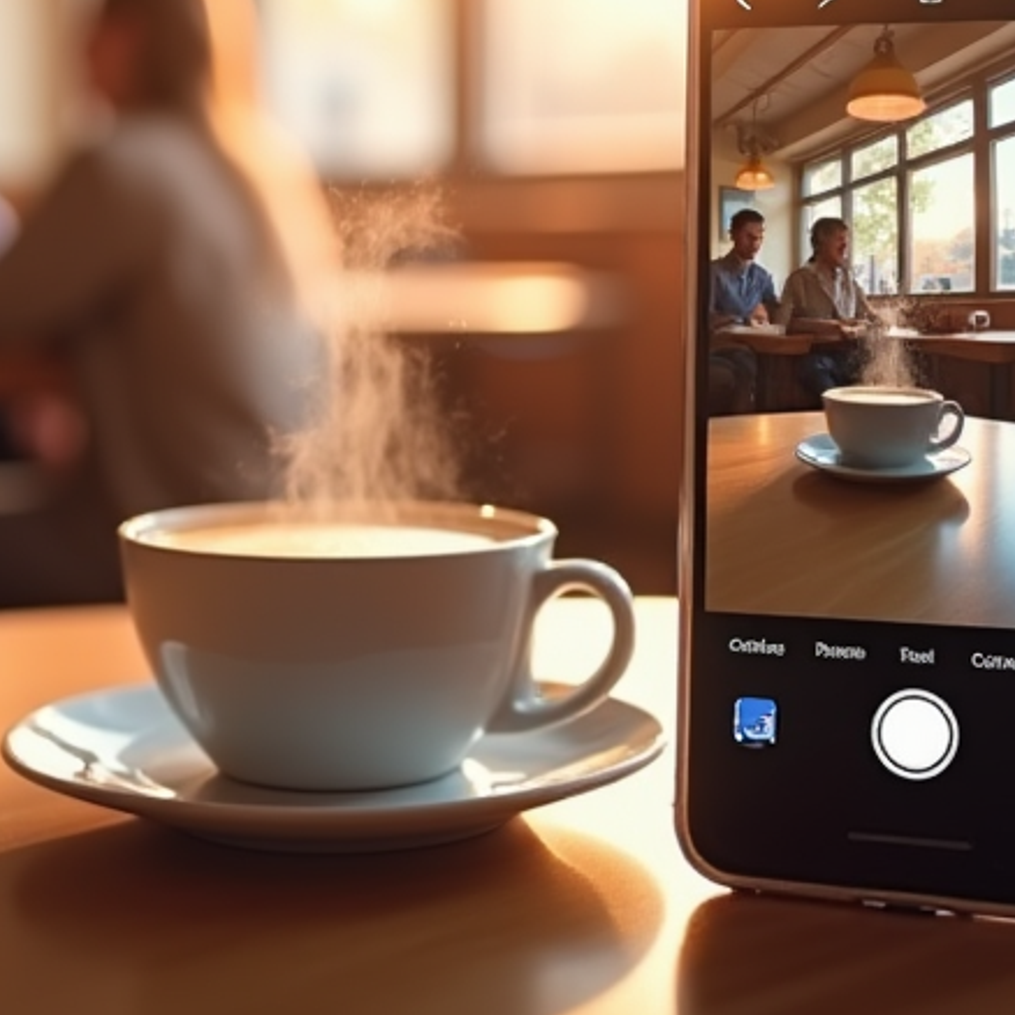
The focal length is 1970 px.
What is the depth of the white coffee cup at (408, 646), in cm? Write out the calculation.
Edge pixels: (137, 640), (634, 640)
Physical span ≈ 14.6 cm
Span in the image = 634 − 137 = 497 px
Distance = focal length × physical span / span in the image = 1970 × 14.6 / 497 = 57.9 cm
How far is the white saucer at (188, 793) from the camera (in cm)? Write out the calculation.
Edge pixels: (3, 743), (649, 764)
Physical span ≈ 19.7 cm
Span in the image = √((649 − 3)² + (764 − 743)²) = 646 px
Distance = focal length × physical span / span in the image = 1970 × 19.7 / 646 = 60.1 cm
